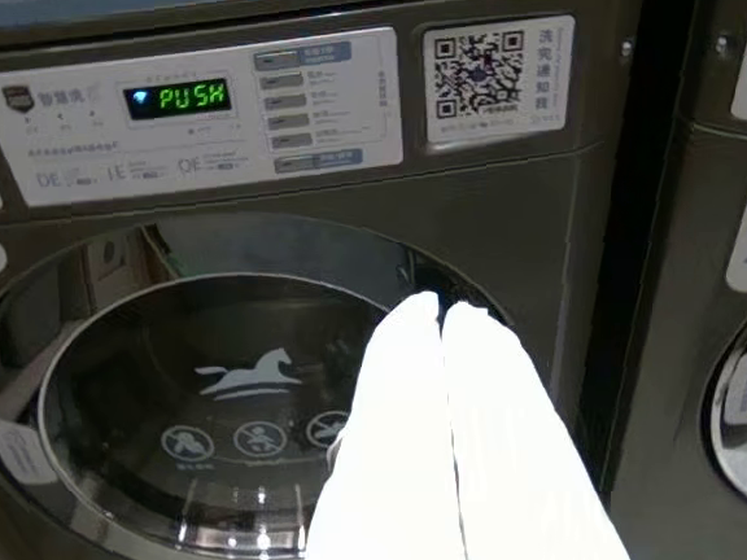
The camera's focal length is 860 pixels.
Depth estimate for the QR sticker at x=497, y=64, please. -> 58.0 cm.
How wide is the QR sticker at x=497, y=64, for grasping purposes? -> 10.0 cm.
